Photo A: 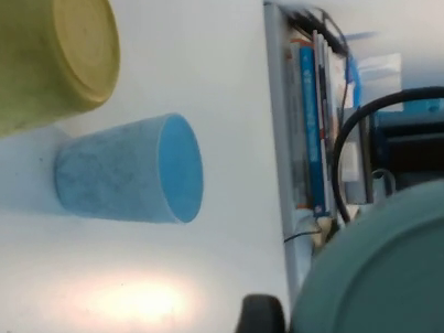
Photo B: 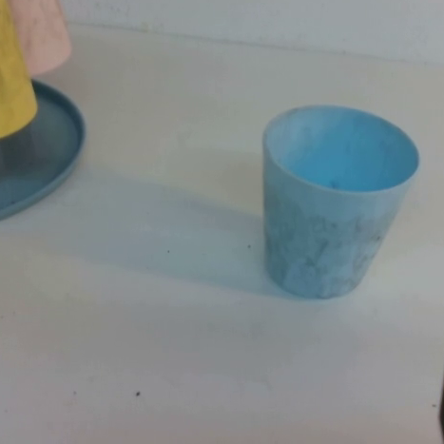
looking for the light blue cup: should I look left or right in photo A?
left
